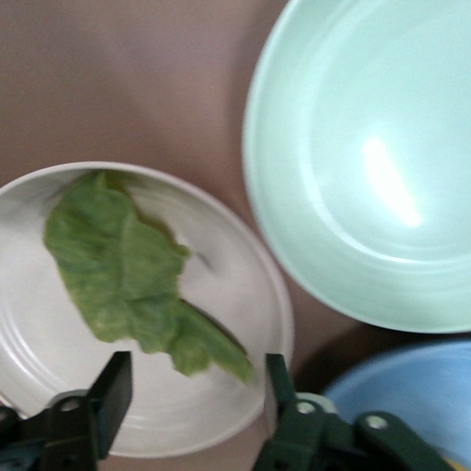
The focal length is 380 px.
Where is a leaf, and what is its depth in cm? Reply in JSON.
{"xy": [119, 264], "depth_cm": 21.1}
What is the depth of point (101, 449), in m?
0.12
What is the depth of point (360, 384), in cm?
23.5
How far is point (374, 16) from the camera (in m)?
0.16
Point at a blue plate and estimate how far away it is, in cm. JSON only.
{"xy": [461, 392], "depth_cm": 24.2}
